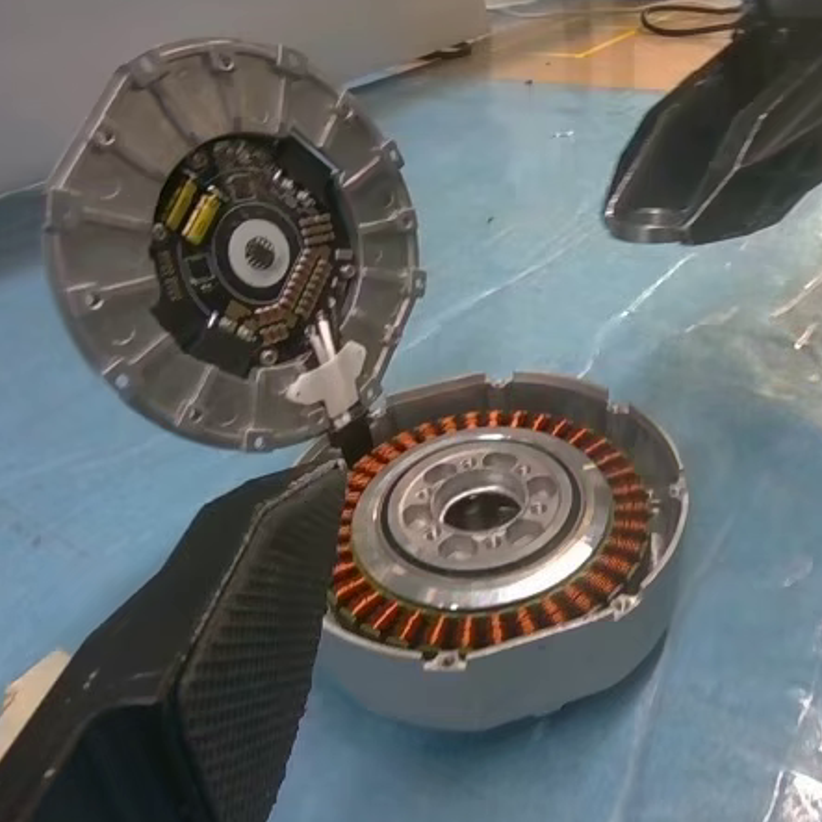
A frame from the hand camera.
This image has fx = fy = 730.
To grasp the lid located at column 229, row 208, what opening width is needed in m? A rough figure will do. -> Edge to edge, the lid located at column 229, row 208 spans 0.08 meters.
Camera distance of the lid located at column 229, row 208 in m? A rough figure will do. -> The image puts the lid located at column 229, row 208 at a depth of 0.16 meters.
